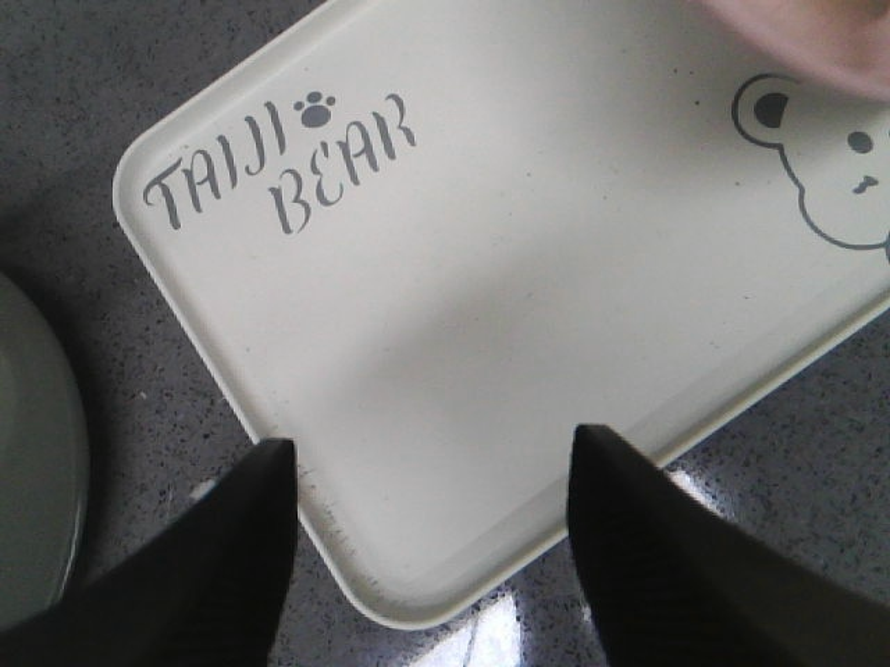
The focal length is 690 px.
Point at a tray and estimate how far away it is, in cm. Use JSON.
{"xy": [449, 232], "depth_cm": 31.4}
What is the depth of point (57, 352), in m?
0.303
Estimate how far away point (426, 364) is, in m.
0.302
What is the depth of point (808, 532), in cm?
27.4
